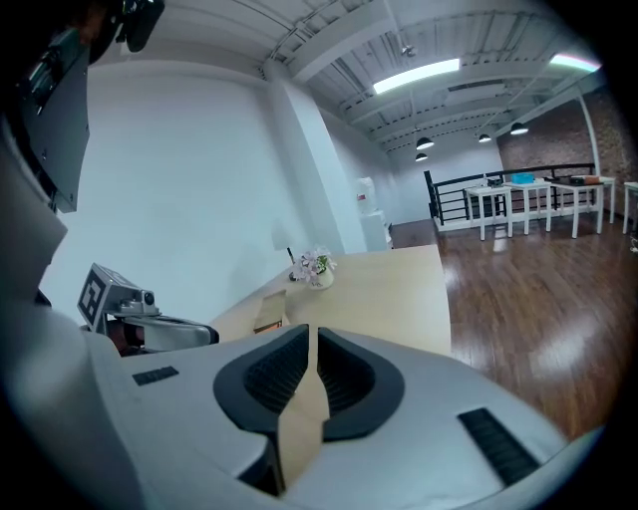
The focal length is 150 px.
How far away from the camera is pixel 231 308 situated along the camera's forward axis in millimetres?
822

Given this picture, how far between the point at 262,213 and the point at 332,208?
0.601 metres

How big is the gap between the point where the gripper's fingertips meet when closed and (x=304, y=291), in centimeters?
64.6

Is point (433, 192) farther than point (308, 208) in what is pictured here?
Yes

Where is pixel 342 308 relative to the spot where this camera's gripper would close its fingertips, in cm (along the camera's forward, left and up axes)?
(40.8, -10.0, -14.4)

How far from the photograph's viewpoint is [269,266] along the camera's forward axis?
1.073 meters

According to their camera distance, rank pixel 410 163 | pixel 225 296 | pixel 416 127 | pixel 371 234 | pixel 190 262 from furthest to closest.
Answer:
pixel 410 163 > pixel 416 127 > pixel 371 234 > pixel 225 296 > pixel 190 262

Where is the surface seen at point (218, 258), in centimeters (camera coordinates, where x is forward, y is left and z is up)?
(81.3, 58.5, -3.1)

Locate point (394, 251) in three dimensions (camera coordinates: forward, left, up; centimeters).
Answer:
(78.4, -43.5, 1.0)

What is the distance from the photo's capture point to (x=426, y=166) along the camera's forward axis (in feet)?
11.702

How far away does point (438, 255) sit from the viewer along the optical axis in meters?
0.565

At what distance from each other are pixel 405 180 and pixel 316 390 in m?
5.397

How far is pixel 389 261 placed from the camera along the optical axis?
701 millimetres

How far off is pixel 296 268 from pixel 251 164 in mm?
923

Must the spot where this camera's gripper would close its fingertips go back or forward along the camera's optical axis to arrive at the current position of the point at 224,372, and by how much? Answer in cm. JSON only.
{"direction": "back", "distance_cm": 6.0}

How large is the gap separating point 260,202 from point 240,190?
169 millimetres

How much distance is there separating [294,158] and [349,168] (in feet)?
4.700

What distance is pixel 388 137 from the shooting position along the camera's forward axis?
358.5cm

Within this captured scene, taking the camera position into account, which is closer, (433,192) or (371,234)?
(371,234)

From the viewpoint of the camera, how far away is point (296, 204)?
1.323 metres

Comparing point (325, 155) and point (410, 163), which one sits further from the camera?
point (410, 163)

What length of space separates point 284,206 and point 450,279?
1836 mm

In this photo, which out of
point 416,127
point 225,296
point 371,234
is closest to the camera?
point 225,296

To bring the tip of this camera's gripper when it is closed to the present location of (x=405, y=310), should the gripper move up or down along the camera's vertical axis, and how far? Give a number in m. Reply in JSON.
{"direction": "down", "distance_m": 0.114}

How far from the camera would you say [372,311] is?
0.444 meters

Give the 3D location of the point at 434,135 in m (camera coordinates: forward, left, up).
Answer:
(2.896, -3.277, 3.271)

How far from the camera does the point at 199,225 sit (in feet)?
2.432
